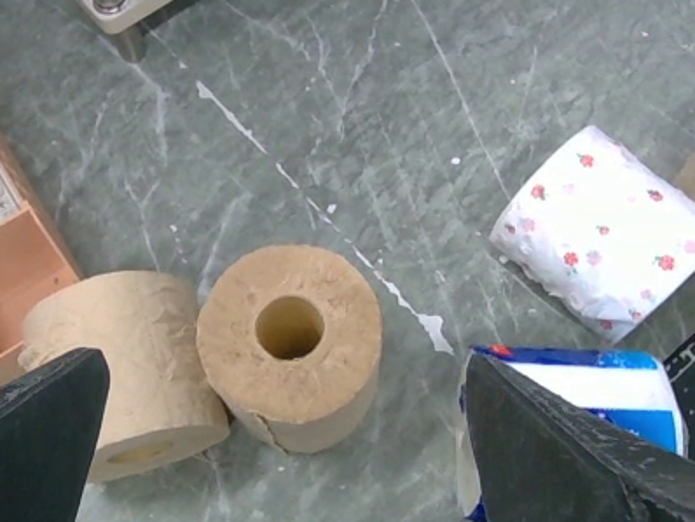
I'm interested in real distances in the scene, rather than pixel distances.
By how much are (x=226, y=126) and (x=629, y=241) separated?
0.337 m

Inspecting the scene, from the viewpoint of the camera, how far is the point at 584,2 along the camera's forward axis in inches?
25.60

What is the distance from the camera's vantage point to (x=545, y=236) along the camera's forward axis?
0.461m

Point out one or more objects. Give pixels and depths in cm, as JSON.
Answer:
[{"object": "blue-white wrapped roll", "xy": [591, 384], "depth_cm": 39.6}, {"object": "upright tan roll", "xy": [287, 339], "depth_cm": 44.3}]

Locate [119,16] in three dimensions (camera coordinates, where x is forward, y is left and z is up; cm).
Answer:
(56.2, 18.9, 20.2)

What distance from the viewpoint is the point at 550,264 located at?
0.466 meters

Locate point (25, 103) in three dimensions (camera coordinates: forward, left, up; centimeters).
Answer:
(59.9, 28.8, 14.1)

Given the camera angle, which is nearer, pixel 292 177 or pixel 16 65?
pixel 292 177

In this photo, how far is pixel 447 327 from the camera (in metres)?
0.518

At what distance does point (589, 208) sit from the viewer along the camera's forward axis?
448 mm

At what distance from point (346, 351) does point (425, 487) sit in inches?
5.39

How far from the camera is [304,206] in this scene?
0.559 meters

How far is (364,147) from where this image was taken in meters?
0.583

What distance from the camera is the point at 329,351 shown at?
40.0 centimetres

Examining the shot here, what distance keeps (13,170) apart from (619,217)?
0.440 m

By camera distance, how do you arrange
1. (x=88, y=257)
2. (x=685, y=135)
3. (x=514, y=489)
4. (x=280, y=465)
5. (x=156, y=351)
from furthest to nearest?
(x=685, y=135), (x=88, y=257), (x=280, y=465), (x=156, y=351), (x=514, y=489)

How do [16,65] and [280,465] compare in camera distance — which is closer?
[280,465]

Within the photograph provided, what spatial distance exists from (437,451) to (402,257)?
15.1 centimetres
